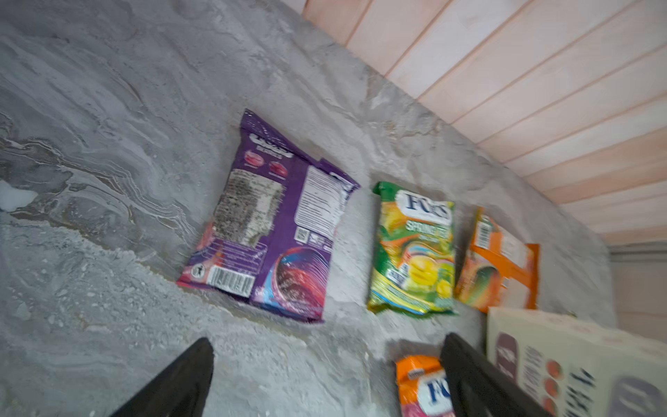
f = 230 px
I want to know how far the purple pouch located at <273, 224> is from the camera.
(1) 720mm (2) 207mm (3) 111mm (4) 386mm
2
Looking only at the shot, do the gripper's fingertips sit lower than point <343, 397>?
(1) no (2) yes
1
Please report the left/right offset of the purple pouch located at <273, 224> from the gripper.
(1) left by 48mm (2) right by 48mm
1
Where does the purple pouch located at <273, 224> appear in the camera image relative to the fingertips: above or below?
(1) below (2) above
2
